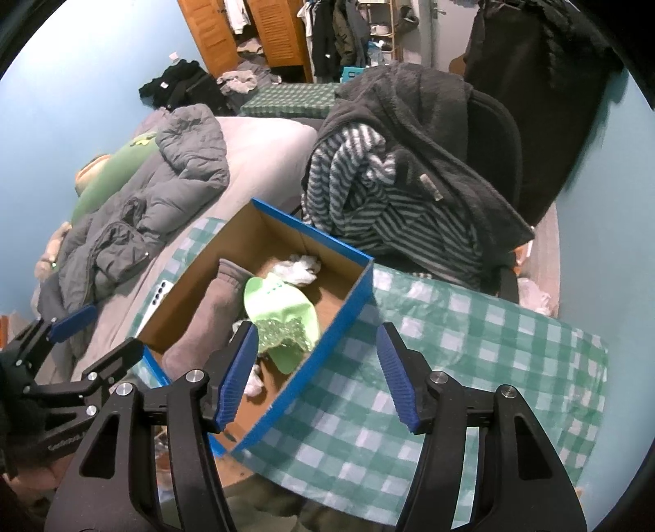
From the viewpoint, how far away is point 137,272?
844 mm

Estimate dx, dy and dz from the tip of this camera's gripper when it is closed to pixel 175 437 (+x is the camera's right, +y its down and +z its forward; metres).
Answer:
(-0.043, 0.015, -0.076)

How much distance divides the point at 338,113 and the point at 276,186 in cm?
63.9

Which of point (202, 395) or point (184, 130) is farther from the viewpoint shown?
point (184, 130)

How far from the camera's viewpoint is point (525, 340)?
29.5 centimetres

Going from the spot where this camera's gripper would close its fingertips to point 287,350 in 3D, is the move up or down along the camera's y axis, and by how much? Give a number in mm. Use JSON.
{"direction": "down", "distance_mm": 76}

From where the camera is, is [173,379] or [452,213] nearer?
[173,379]

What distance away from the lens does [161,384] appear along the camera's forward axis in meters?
0.26

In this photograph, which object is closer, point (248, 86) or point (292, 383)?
point (292, 383)

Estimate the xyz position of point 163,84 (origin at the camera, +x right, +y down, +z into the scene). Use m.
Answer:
(-1.148, -1.350, 1.261)

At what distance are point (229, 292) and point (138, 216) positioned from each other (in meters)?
0.86

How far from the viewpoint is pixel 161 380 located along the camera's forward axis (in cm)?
27.1

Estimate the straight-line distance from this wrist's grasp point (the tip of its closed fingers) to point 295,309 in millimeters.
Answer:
233

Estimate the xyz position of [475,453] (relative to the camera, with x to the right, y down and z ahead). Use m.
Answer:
(0.230, 0.276, 0.235)

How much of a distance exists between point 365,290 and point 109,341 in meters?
1.04

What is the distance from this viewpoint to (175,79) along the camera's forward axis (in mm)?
1286

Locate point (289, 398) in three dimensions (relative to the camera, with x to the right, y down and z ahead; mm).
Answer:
(-36, 176, 298)

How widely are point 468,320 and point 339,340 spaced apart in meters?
0.21

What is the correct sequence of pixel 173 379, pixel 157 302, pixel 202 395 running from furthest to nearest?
pixel 157 302 > pixel 173 379 > pixel 202 395

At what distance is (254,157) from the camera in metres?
1.04

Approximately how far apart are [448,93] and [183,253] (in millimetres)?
639

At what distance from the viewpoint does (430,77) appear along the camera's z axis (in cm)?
35.0

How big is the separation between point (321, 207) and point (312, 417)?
1.394ft

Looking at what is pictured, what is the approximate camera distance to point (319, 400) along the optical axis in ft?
1.08

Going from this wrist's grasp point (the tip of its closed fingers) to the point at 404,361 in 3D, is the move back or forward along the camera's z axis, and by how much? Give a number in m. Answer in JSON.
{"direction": "back", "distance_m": 0.035}

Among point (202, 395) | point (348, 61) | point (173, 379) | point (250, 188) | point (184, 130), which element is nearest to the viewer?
point (202, 395)

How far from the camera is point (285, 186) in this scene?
1.08 metres
